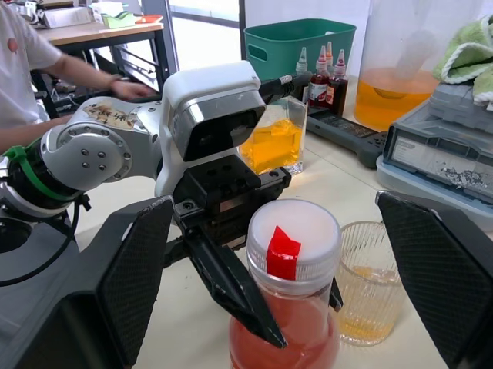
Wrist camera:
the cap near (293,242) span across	3.9 cm
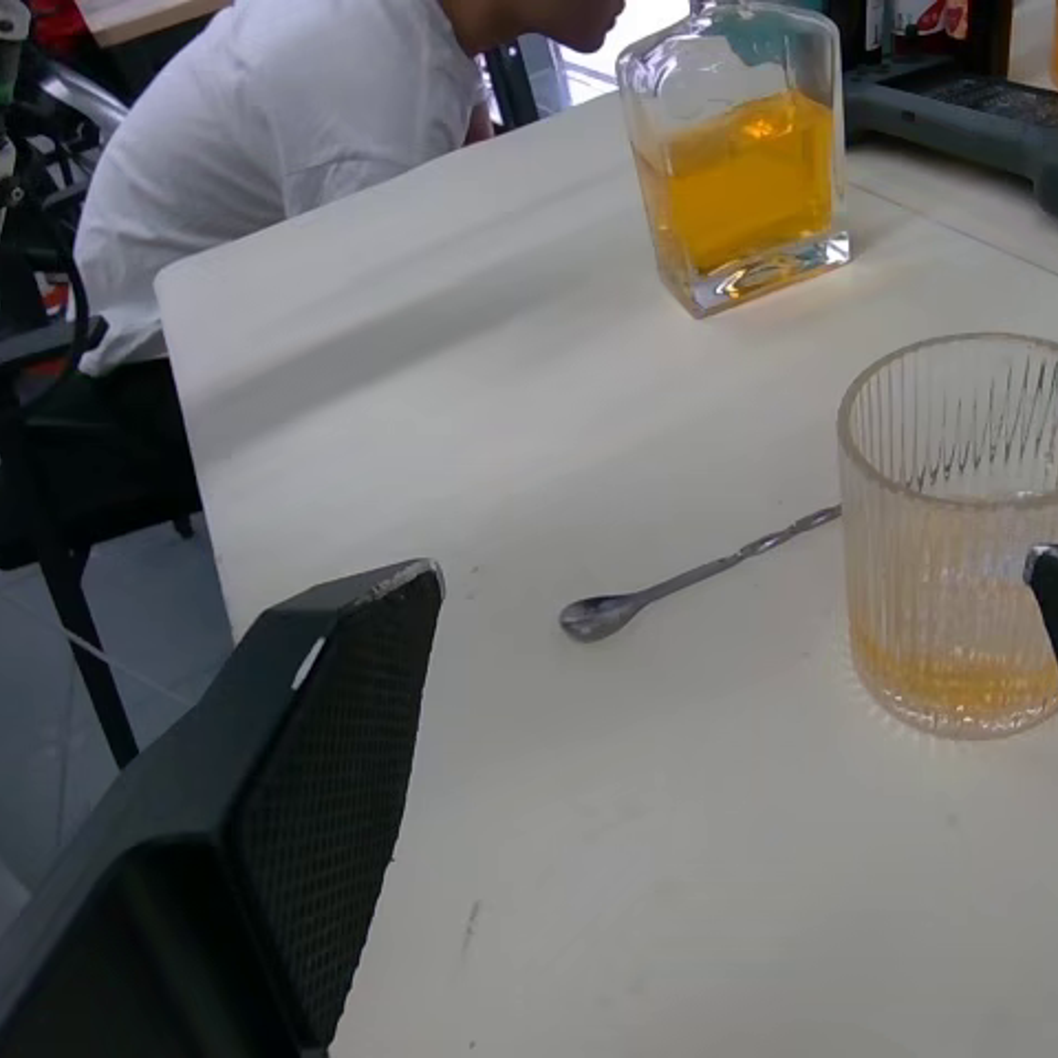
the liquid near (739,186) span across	9.0 cm
